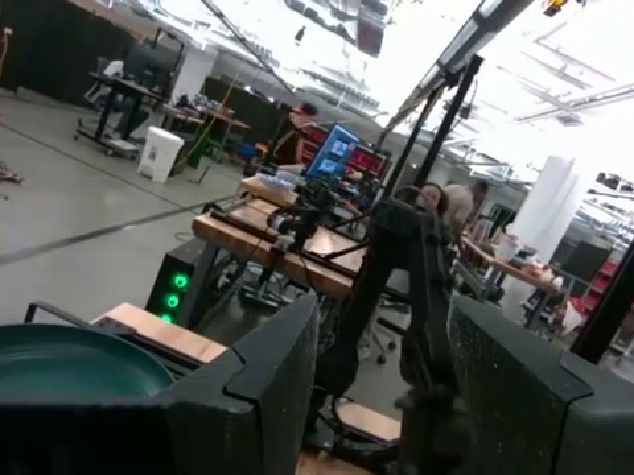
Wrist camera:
From the end effector fingertips to the dark teal plate near x=35, y=362 it is 40.8 cm.
